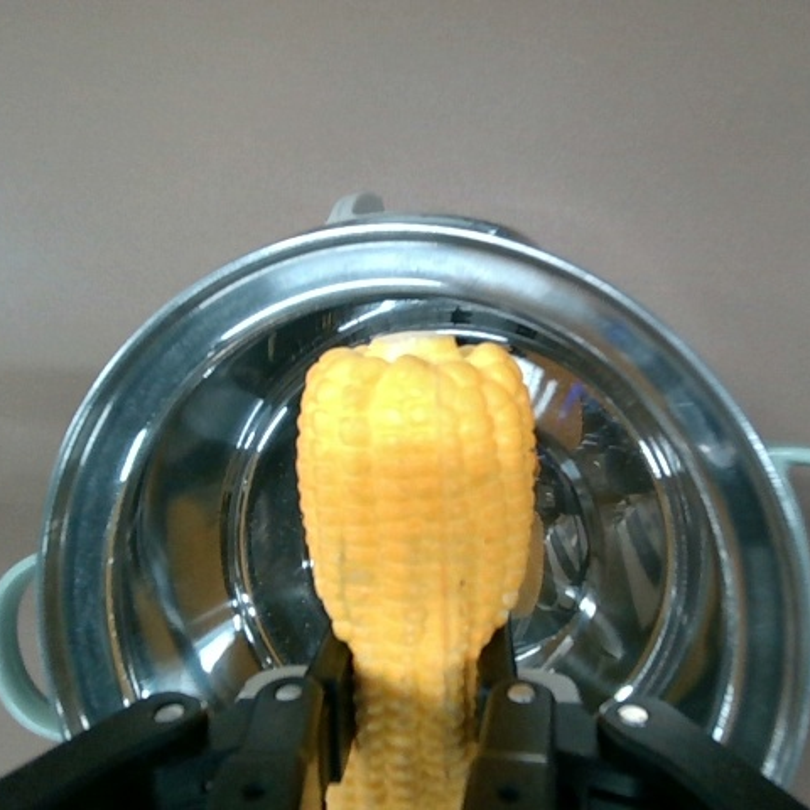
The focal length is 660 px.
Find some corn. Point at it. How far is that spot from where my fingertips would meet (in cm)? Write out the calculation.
Where the fingertips would meet: at (425, 645), depth ≈ 16.4 cm
Corn: at (417, 426), depth ≈ 12.1 cm
Forward = object depth - fingertip depth = 12.1 - 16.4 = -4.3 cm
Right of the fingertips ≈ 0.1 cm
Down from the fingertips ≈ -5.6 cm
Total distance = sqrt(forward^2 + right^2 + down^2) = sqrt((-4.3)^2 + 0.1^2 + (-5.6)^2) = 7.1 cm
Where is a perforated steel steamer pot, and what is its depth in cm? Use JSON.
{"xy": [169, 566], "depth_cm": 24.3}
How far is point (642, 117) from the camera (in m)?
0.304
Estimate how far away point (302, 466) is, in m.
0.131
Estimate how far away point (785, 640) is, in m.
0.176
